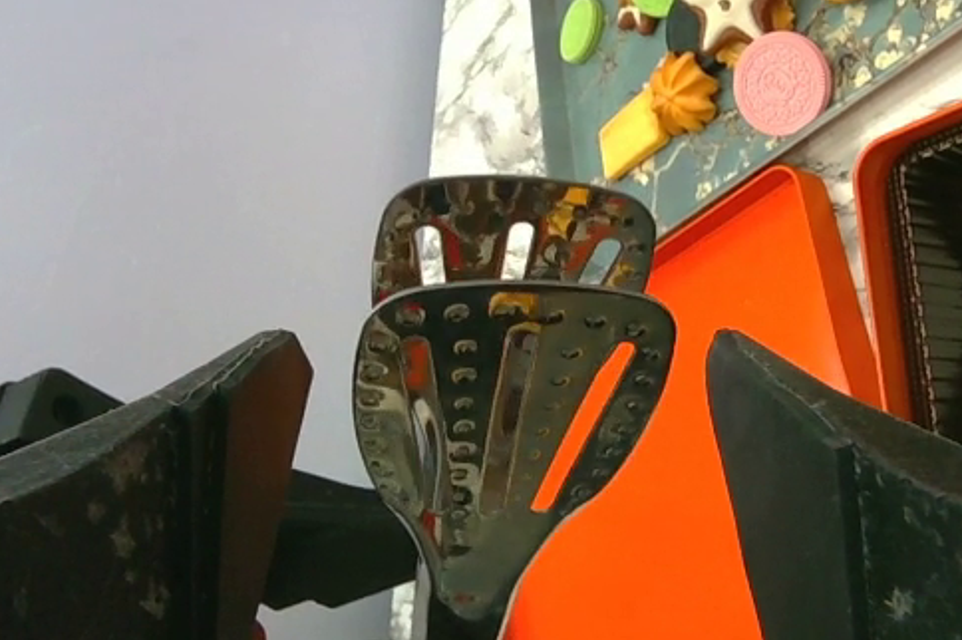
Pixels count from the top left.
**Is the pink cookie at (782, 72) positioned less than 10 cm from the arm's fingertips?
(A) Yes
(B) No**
(B)

